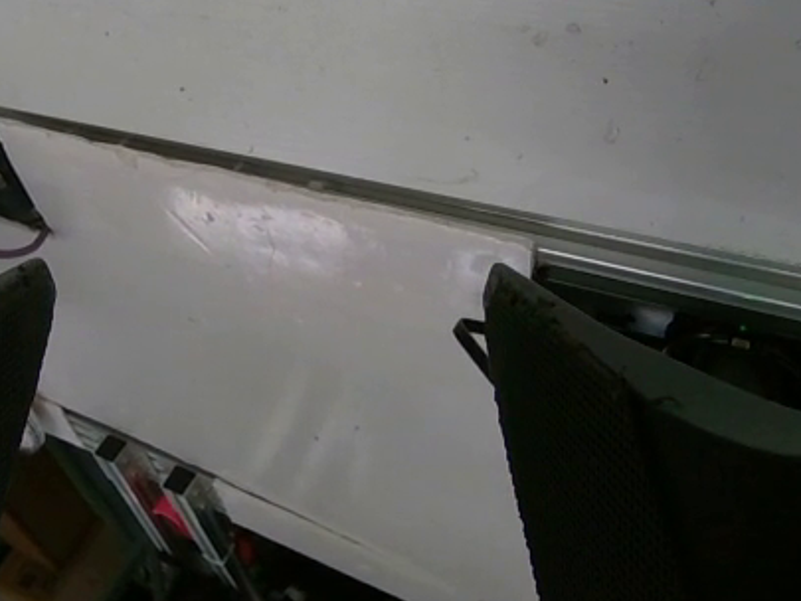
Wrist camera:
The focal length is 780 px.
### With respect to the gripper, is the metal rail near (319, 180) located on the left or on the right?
right

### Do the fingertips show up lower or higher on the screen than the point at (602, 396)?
higher

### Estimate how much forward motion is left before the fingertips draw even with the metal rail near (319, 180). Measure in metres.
0.212

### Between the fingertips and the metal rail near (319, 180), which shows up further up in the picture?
the metal rail near (319, 180)

